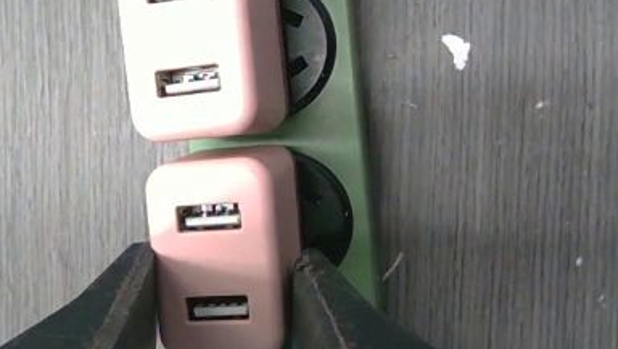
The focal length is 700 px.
In the actual world, the surface at (177, 57) is how far from the surface at (41, 193), in centimeters? Roughly is fine. Write numbers in words.
Twelve centimetres.

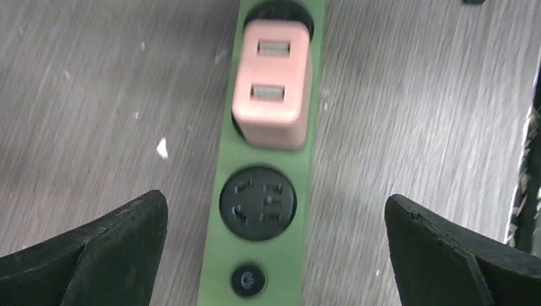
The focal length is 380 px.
In the actual world, the surface at (295, 43) is how far from the surface at (50, 74), in centimeters? Roughly is fine. Write numbers in words.
Eighteen centimetres.

